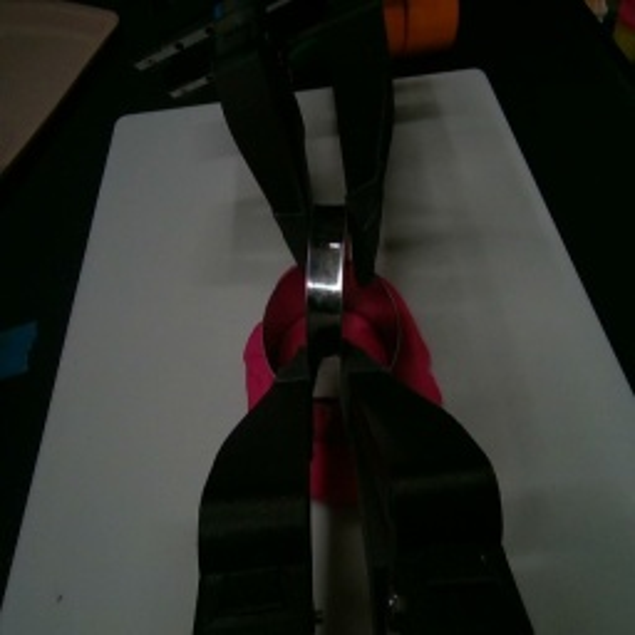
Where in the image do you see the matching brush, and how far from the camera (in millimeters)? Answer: Not visible
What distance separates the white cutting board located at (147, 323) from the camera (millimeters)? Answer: 174
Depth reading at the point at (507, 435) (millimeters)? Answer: 149
